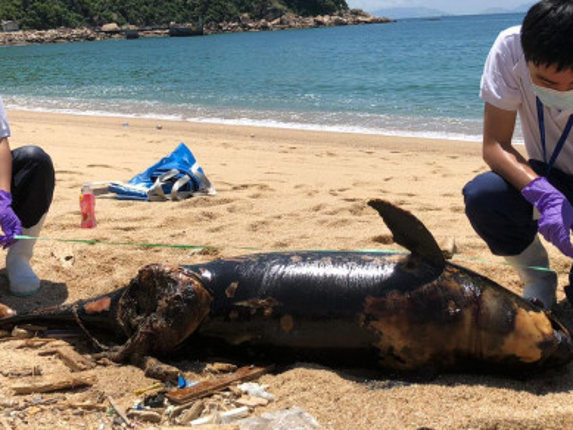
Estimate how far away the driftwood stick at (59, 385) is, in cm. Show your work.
Edges: (13, 391), (95, 380)
Physical size ≈ 34.1 cm
Apparent size = √((95 - 13)² + (391 - 380)²) = 83 px
Focal length ≈ 690 px
Depth = focal length × physical size / apparent size = 690 × 34.1 / 83 = 283.5 cm
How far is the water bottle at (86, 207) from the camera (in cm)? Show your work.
Edges: (86, 185), (88, 229)
Physical size ≈ 32.7 cm
Apparent size = √((88 - 86)² + (229 - 185)²) = 44 px
Depth = focal length × physical size / apparent size = 690 × 32.7 / 44 = 512.8 cm
